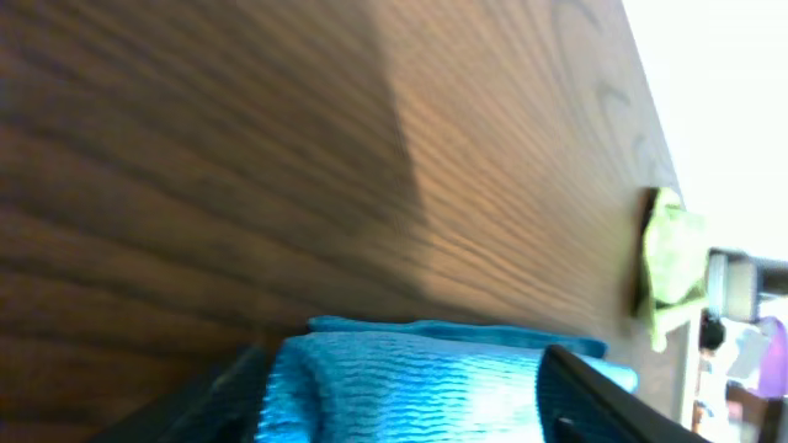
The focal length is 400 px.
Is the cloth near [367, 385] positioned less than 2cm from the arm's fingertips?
yes
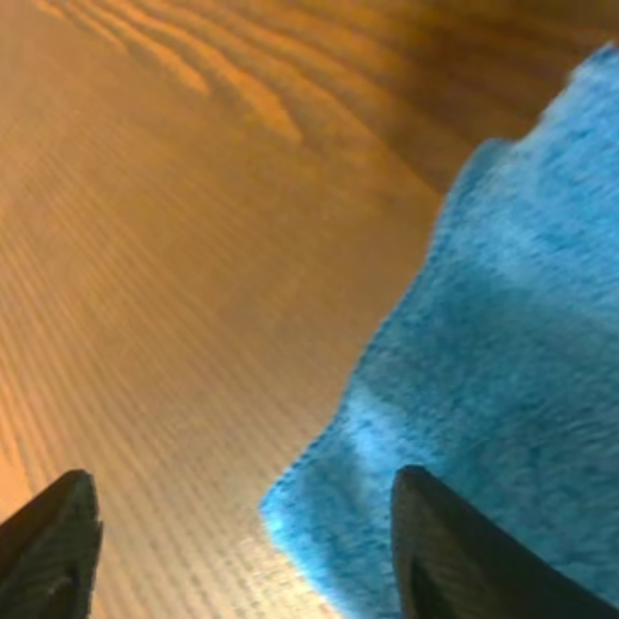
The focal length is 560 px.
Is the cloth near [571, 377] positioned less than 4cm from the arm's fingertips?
no
